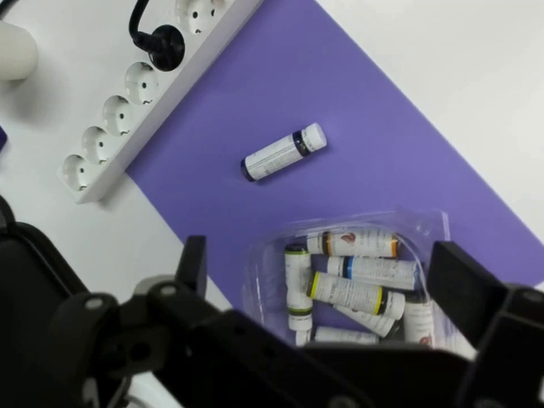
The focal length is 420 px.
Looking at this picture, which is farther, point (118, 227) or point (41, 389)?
point (118, 227)

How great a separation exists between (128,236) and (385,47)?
1.097ft

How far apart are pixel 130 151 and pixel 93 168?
0.046 meters

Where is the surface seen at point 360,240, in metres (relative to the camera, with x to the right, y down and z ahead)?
(0.075, 0.031, 0.362)

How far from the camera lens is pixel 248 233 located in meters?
0.421

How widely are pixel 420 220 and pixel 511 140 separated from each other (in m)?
0.094

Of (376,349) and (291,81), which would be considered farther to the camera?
(291,81)

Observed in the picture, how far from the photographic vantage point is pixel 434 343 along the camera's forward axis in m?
0.356

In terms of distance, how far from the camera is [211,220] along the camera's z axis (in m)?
0.434

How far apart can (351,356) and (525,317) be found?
46 mm

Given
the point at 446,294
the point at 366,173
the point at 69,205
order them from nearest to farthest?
the point at 446,294 < the point at 366,173 < the point at 69,205

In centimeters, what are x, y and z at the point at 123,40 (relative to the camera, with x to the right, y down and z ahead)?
(-15.7, -17.3, 43.0)

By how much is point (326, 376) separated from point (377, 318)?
12.01 inches

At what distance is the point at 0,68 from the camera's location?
43.6 cm

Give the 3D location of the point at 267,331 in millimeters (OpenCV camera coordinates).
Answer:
(-1, 28, 92)

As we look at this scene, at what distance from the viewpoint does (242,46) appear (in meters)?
0.387

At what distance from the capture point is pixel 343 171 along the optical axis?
377 mm

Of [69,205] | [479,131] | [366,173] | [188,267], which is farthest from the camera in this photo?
[69,205]

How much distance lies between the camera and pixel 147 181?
1.485ft

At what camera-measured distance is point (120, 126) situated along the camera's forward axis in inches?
16.64

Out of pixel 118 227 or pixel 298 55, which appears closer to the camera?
pixel 298 55

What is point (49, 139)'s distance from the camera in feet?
1.618

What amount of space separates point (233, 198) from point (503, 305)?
32.1 cm
